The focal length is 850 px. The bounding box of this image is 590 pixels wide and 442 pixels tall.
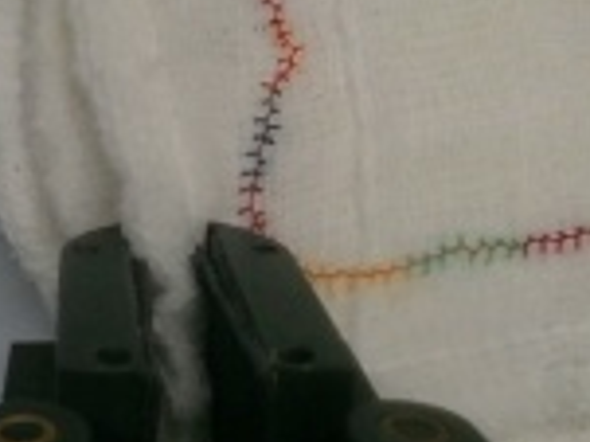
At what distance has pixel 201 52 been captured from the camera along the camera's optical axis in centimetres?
10.7

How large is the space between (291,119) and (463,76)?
25mm

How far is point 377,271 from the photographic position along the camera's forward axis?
10.4 cm

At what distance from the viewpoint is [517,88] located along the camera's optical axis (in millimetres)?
118

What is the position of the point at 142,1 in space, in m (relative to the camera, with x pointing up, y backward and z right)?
(0.028, -0.107, -0.019)

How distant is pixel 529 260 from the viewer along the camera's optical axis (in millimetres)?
109

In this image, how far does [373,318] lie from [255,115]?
0.028m

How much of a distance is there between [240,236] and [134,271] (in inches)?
0.48

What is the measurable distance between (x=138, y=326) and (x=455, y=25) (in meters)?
0.064

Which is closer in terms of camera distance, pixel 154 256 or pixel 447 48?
pixel 154 256

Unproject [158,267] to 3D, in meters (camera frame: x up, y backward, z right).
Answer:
(-0.005, -0.095, -0.015)

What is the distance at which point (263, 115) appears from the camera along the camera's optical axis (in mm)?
105

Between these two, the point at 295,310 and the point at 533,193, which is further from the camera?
the point at 533,193

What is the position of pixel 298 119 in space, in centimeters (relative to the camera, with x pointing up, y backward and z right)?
(1.2, -10.6, 0.0)

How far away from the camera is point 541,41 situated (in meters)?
0.123

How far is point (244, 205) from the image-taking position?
0.101 metres

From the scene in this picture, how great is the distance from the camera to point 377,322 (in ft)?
0.337

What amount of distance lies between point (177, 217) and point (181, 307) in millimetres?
10

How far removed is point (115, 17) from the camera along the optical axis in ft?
0.342

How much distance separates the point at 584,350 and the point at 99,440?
61 millimetres

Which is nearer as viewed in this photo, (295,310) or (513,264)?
(295,310)
